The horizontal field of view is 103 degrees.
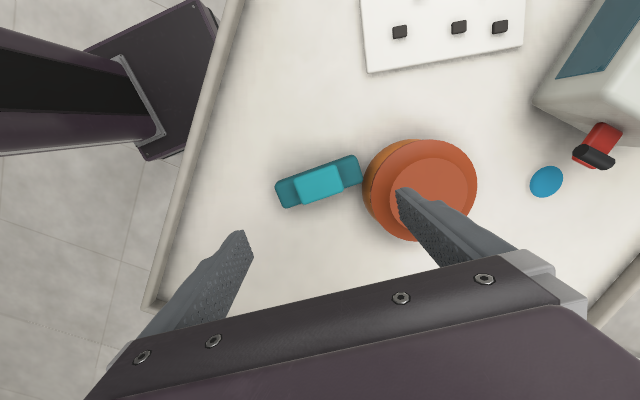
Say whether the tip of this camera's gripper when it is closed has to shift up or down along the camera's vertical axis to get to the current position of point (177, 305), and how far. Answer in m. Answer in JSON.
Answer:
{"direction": "down", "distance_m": 0.027}

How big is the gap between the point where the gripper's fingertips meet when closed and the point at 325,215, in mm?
170

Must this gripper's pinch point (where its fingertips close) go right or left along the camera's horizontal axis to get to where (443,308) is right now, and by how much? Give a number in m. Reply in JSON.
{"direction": "right", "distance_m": 0.027}

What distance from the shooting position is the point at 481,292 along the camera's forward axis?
5.9cm

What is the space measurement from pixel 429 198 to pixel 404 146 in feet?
0.220

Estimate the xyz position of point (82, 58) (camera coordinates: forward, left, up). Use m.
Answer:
(0.681, 0.635, 0.378)

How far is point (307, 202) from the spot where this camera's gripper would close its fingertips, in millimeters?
129

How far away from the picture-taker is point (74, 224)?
1.267 metres

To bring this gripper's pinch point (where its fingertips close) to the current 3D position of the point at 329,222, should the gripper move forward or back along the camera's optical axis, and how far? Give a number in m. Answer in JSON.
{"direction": "forward", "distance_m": 0.173}

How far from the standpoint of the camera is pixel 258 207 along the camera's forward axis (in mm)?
351

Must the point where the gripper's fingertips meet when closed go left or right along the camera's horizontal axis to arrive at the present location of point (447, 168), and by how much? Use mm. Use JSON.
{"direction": "right", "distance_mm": 142}

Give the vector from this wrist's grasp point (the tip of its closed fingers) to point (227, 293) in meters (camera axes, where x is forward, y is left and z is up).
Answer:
(-0.046, 0.052, -0.033)

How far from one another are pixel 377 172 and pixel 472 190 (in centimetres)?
11.7

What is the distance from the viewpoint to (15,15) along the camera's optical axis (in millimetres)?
1006

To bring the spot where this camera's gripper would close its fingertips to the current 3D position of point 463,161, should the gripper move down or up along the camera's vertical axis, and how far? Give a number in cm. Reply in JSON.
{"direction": "up", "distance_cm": 6.2}

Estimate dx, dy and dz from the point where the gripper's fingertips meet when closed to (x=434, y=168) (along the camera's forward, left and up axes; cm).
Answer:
(10.1, -12.7, 5.3)

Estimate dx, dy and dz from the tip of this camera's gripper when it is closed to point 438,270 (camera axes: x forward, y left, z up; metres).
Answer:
(-0.115, -0.031, -0.001)

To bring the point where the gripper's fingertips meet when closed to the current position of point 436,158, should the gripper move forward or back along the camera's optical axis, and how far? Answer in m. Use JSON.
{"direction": "forward", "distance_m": 0.098}

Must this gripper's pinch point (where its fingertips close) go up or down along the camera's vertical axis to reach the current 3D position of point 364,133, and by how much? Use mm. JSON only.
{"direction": "up", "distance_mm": 102}

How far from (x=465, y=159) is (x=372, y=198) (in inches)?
4.52
